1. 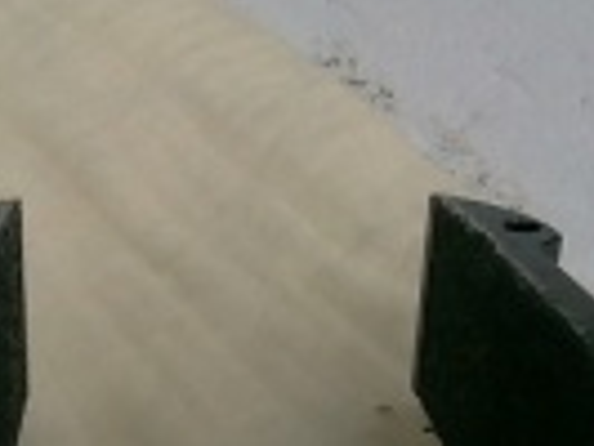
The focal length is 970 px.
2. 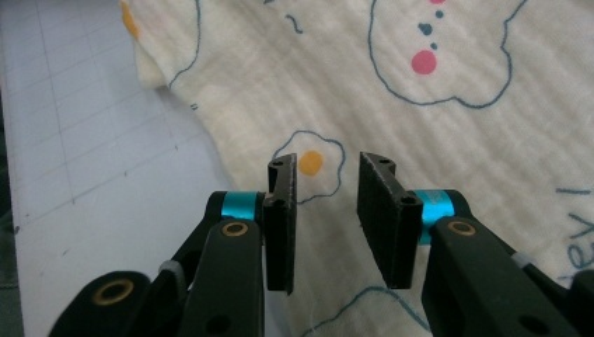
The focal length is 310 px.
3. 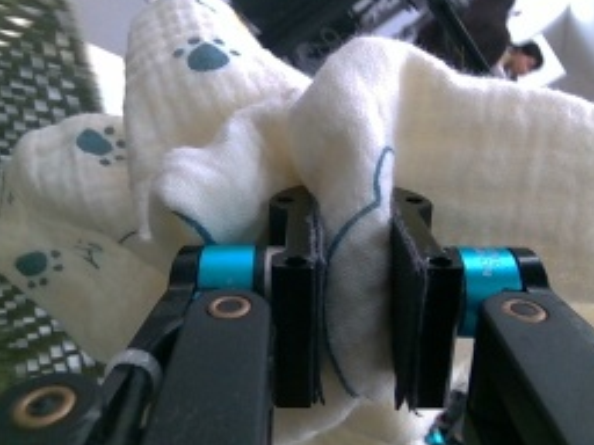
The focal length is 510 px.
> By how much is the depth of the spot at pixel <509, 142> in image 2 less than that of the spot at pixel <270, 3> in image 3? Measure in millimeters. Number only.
2638
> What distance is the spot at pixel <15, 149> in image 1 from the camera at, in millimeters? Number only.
136
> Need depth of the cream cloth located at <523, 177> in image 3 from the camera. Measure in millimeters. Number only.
108
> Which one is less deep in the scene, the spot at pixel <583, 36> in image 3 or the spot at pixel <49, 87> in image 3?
spot at pixel <49, 87> in image 3
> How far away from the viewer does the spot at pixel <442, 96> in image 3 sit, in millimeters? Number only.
108
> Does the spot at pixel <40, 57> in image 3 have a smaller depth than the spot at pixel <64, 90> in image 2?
no
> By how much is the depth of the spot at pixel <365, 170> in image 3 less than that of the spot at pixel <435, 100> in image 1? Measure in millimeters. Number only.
77
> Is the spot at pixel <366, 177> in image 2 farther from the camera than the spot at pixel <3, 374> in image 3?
no
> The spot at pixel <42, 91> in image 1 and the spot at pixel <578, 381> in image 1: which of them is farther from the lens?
spot at pixel <42, 91> in image 1
